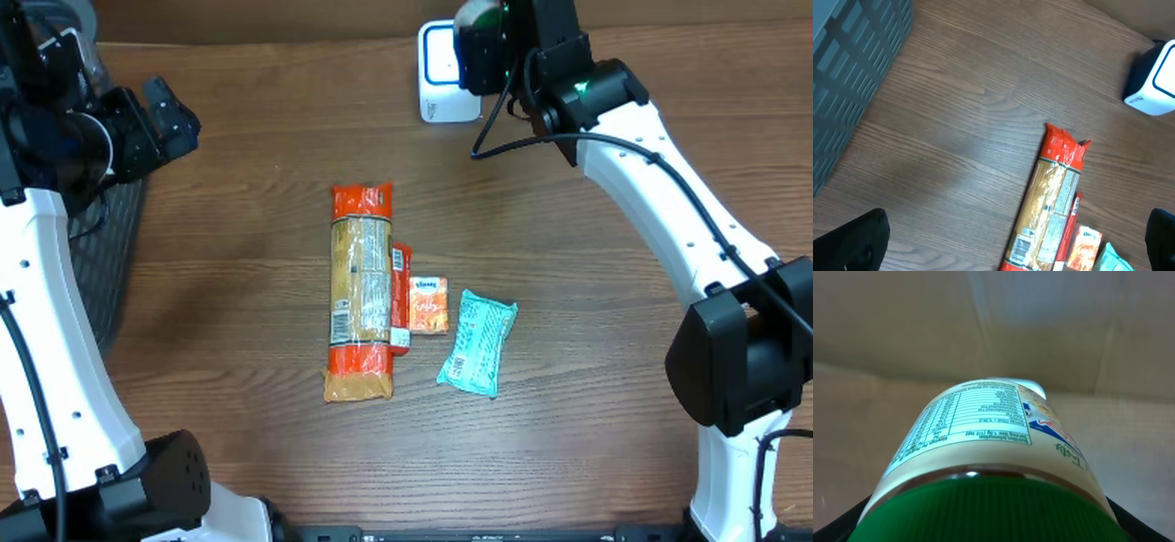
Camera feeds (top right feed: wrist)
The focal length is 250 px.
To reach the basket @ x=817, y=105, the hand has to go left.
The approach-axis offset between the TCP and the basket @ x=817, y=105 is 0.124 metres.
